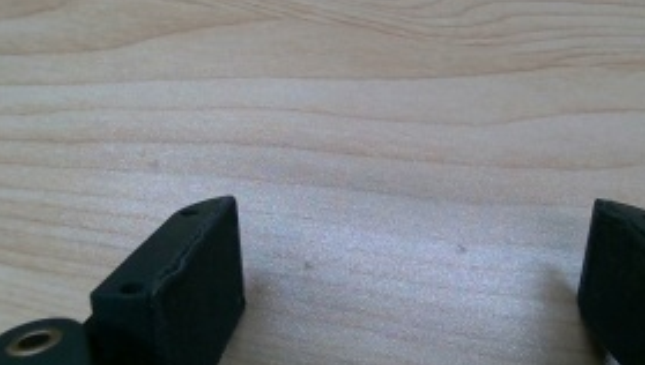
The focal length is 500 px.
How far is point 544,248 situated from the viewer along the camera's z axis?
0.104 m

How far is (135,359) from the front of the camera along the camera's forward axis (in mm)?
64

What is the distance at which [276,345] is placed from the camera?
98mm

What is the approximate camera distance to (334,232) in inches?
4.35

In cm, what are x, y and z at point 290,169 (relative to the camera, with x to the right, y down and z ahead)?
(-0.7, -0.3, 12.0)

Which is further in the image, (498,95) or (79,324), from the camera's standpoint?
(498,95)

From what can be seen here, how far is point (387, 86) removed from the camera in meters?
0.132

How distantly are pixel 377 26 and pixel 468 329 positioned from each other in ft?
0.289

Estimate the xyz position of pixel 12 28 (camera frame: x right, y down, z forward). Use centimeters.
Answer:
(-8.7, -4.3, 15.3)

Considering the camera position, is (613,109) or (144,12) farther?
(144,12)

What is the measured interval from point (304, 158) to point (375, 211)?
22 mm

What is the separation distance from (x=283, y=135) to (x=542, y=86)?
0.223ft

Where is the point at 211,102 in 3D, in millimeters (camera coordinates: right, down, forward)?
(-28, -20, 133)

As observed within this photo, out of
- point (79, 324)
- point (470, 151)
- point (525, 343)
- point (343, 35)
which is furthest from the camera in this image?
point (343, 35)

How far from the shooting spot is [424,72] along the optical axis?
133 mm

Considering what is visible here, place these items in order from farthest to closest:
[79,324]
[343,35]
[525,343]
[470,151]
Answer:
[343,35] > [470,151] > [525,343] > [79,324]

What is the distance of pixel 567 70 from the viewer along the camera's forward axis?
0.130 metres

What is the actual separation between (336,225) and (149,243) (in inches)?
1.81

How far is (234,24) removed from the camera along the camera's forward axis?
0.486ft

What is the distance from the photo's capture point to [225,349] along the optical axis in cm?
9.3

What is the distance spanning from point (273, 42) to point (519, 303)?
0.308 ft

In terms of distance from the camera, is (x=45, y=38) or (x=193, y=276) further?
(x=45, y=38)
